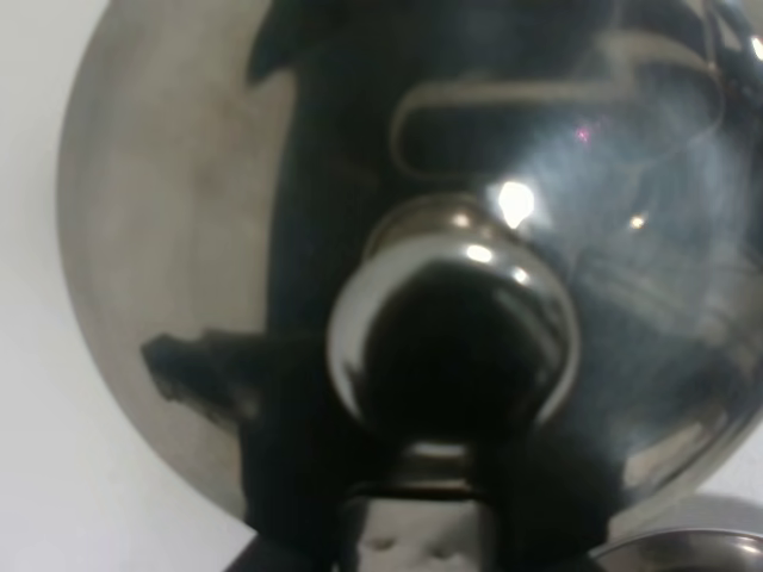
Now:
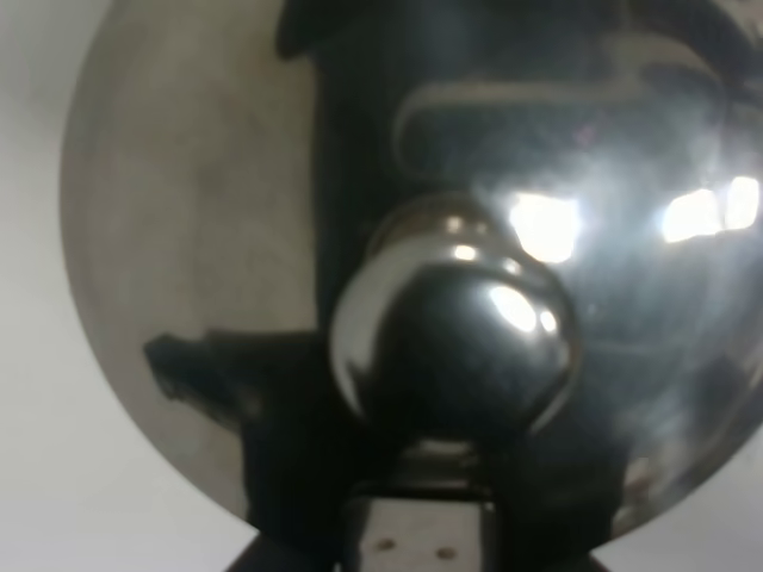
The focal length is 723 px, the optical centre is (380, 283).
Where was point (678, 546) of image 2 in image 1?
out of view
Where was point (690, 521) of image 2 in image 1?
out of view
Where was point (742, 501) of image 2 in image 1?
out of view
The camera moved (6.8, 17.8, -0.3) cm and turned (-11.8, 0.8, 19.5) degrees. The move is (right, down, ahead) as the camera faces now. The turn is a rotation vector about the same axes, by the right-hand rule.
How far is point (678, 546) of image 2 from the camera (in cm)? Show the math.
Match in image 1: out of view, so can't triangulate
Estimated depth ~ 29.0 cm
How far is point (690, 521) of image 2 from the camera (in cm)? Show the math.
Match in image 1: out of view, so can't triangulate
Estimated depth ~ 28.4 cm
